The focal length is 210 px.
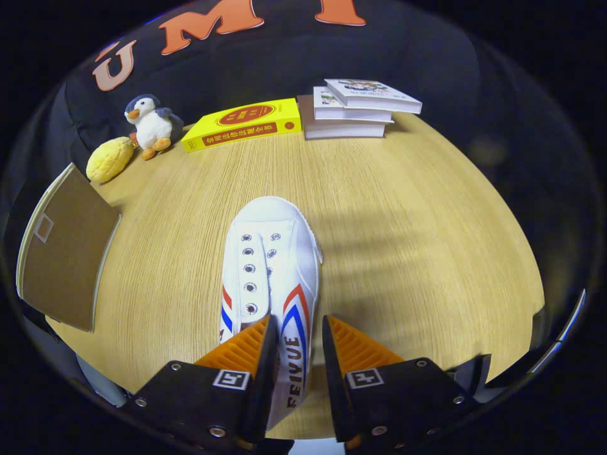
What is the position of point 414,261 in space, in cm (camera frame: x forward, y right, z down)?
(18.3, 11.0, 3.7)

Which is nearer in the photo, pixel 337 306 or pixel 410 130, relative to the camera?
pixel 337 306

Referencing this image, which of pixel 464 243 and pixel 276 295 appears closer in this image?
pixel 276 295

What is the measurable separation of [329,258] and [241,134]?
351 millimetres

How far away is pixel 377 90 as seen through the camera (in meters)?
0.32

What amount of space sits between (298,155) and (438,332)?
1.100 feet

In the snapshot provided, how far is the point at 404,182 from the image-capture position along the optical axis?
0.848 feet

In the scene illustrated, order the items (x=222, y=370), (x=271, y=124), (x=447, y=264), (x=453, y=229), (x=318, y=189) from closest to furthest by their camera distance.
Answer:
(x=222, y=370) → (x=447, y=264) → (x=453, y=229) → (x=318, y=189) → (x=271, y=124)

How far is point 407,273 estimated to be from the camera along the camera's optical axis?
176 mm

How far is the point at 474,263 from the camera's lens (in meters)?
0.17

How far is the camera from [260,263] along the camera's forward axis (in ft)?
0.52

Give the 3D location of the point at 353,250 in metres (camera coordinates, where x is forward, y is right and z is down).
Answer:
(0.200, 0.050, 0.026)

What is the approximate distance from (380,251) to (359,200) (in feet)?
0.27

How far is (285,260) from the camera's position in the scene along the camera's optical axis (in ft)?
0.53

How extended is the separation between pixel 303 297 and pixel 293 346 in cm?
4.3

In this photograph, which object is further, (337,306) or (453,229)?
(453,229)

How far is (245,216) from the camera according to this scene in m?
0.19

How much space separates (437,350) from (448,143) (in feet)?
1.45

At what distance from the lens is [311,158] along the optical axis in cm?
31.4

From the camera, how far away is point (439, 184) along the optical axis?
0.25 metres

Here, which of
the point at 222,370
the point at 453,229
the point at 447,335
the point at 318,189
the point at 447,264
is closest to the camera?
the point at 222,370

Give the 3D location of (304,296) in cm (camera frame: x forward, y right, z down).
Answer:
(14.4, 0.1, 5.7)
